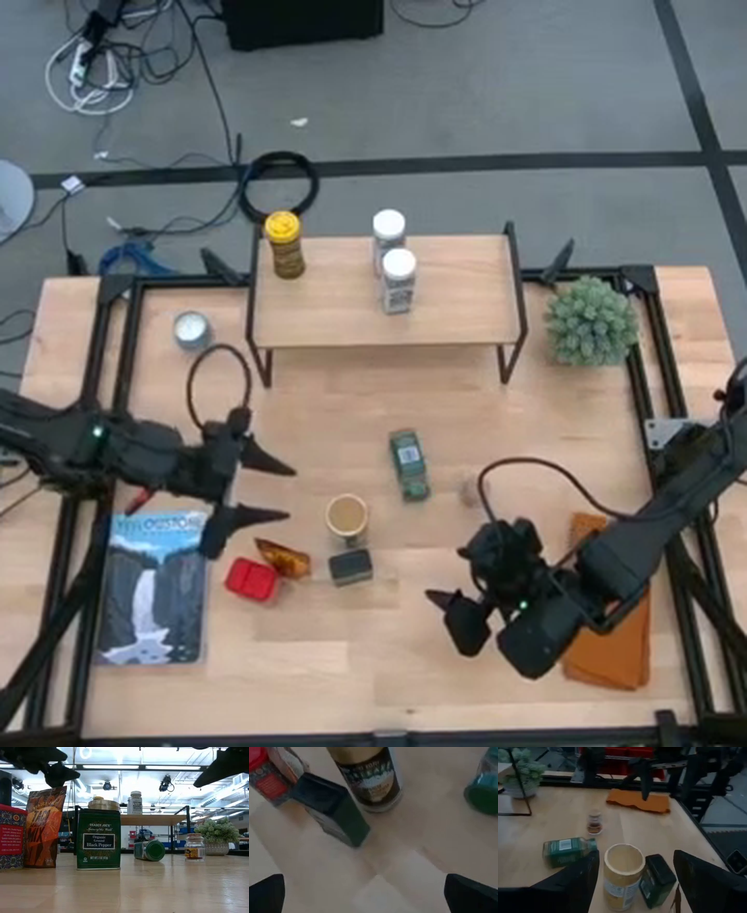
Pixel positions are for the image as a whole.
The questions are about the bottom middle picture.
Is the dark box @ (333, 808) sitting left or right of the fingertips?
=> Left.
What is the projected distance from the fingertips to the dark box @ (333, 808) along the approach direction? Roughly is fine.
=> 11cm.
